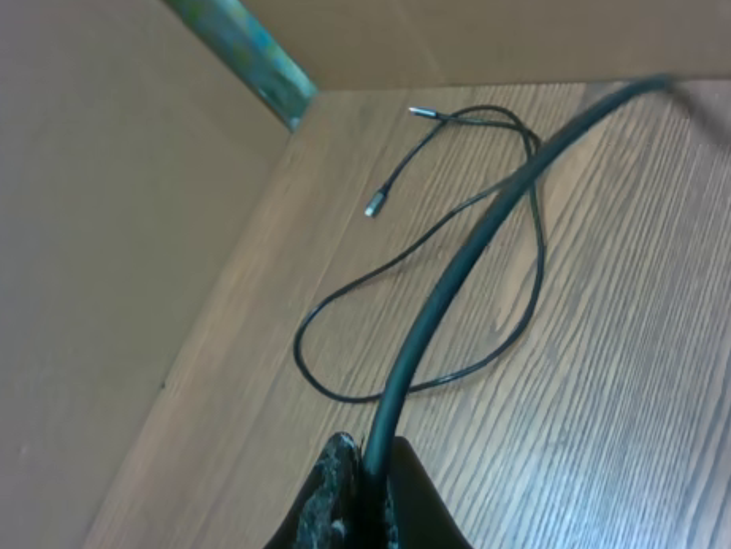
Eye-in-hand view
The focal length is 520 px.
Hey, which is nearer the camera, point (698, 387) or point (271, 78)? Point (698, 387)
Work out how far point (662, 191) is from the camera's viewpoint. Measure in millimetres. Roughly 395 millimeters
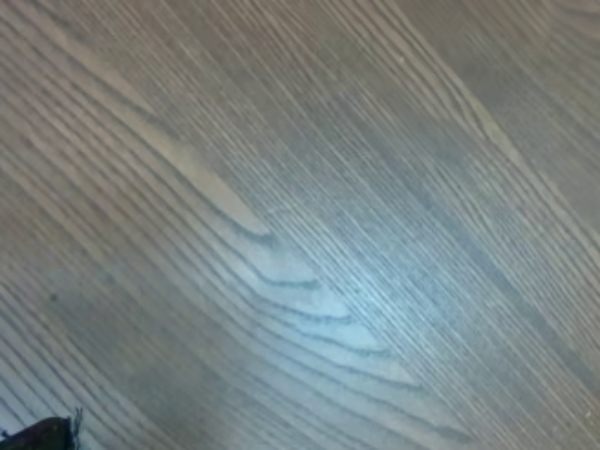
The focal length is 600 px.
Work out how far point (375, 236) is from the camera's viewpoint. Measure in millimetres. Roughly 370 millimeters
